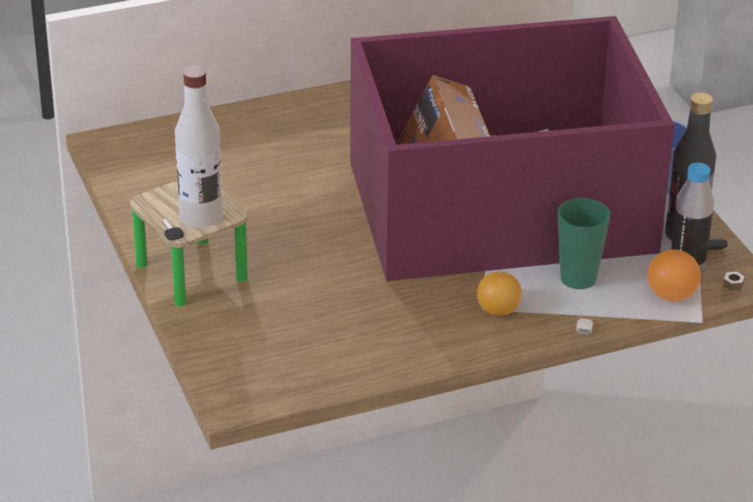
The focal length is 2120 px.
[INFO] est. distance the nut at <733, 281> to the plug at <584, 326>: 0.24 m.
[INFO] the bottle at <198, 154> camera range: 2.82 m.
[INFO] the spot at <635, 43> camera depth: 5.03 m.
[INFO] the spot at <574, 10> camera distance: 5.01 m.
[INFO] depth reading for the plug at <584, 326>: 2.89 m.
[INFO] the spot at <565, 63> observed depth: 3.16 m.
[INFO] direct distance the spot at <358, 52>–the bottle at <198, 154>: 0.35 m.
